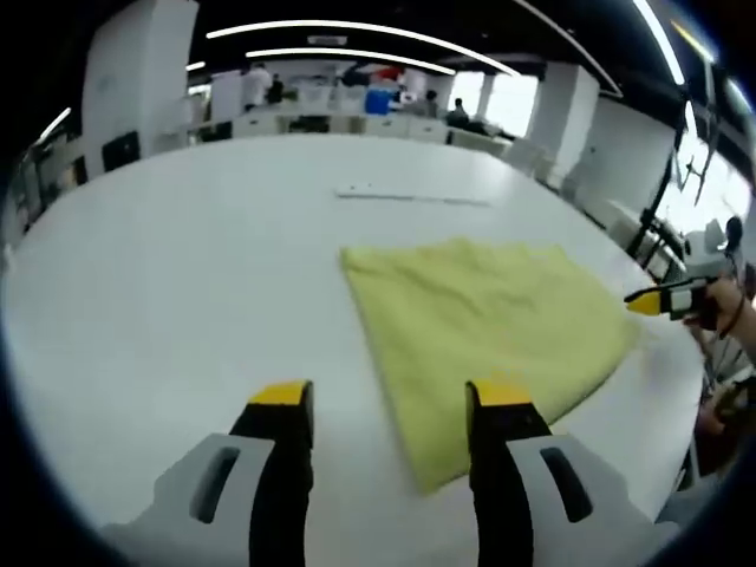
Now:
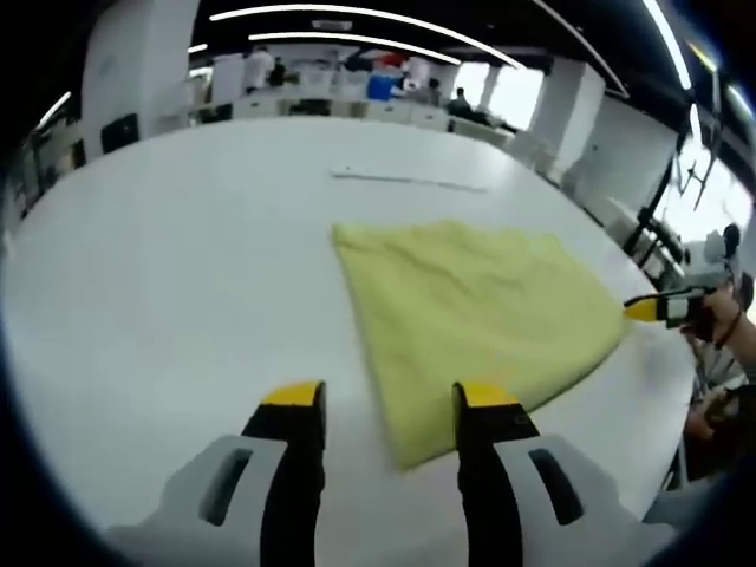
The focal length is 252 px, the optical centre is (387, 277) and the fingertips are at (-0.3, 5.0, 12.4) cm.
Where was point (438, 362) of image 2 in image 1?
[451, 384]
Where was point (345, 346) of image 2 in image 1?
[357, 368]
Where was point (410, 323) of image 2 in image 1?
[421, 345]
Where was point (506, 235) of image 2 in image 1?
[510, 249]
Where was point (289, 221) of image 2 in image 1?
[296, 245]
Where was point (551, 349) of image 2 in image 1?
[560, 365]
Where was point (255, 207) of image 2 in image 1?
[260, 231]
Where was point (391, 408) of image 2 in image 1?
[408, 431]
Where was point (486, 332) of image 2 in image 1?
[497, 352]
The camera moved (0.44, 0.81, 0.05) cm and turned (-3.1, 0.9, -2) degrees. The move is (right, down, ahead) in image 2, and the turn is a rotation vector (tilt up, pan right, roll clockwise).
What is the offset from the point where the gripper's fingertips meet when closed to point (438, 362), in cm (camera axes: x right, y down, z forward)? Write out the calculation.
In image 1: (451, 384)
Lens distortion: small
Corrected for the turn = (451, 384) rotated by (3.1, -0.9, 2) degrees = (442, 370)
Disparity in y = 370 - 362 = 8 px, too small to triangulate
Estimated depth ~ 15.8 cm
Right of the camera ~ 3.4 cm
Down from the camera ~ 5.6 cm
From the fingertips = (right, down, depth) - fingertips = (3.4, 5.6, 15.8) - (-0.3, 5.0, 12.4) = (3.7, 0.6, 3.4) cm
Would the fingertips close on that exact spot? no
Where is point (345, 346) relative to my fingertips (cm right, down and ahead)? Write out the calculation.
In image 1: (357, 368)
Lens distortion: too large to triangulate
Estimated depth ~ 15.7 cm
Right of the camera ~ -2.7 cm
Down from the camera ~ 4.5 cm
From the fingertips = (right, down, depth) - fingertips = (-2.7, 4.5, 15.7) - (-0.3, 5.0, 12.4) = (-2.4, -0.5, 3.3) cm
Would the fingertips close on that exact spot? no
